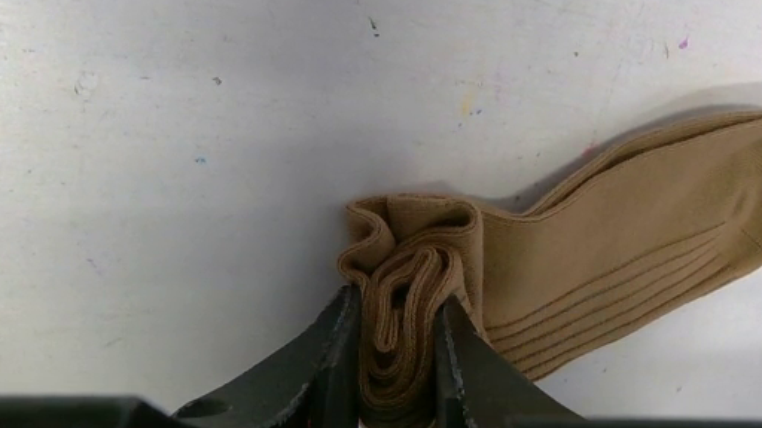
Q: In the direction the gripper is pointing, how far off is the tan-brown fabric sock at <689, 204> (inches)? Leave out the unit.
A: 2
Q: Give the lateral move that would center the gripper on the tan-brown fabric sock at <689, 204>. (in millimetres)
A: right 95
